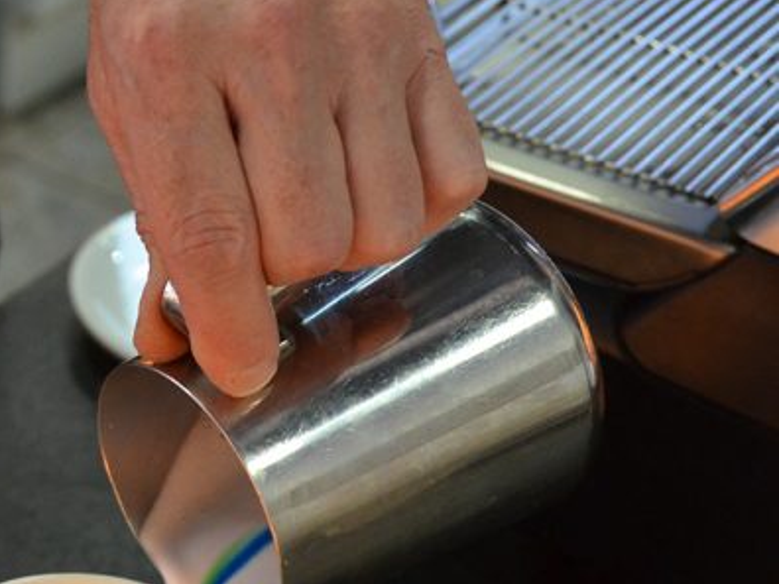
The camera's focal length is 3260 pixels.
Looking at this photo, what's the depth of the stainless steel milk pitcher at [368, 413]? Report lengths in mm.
About 723 mm
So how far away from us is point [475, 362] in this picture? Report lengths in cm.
About 73.7 cm
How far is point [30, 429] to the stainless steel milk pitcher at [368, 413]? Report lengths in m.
About 0.248 m
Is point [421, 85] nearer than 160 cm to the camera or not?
Yes
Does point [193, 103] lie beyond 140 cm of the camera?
No
